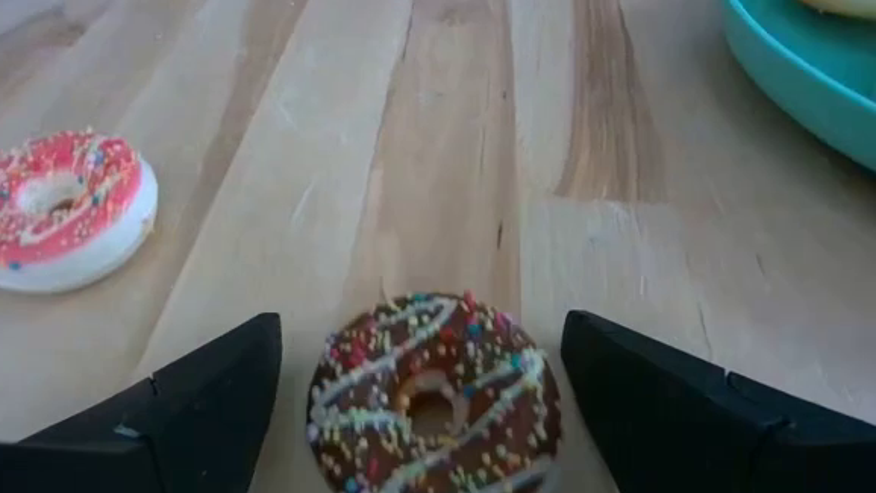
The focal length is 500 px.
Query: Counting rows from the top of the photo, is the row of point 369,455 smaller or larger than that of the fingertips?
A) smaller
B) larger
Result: B)
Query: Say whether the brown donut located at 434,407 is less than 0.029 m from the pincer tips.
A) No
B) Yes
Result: B)
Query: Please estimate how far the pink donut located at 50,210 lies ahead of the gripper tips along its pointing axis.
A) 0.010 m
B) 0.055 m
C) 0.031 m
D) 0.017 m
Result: C)
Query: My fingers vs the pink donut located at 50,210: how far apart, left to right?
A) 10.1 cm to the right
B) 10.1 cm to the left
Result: B)
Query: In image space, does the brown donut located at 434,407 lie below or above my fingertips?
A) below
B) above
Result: A)
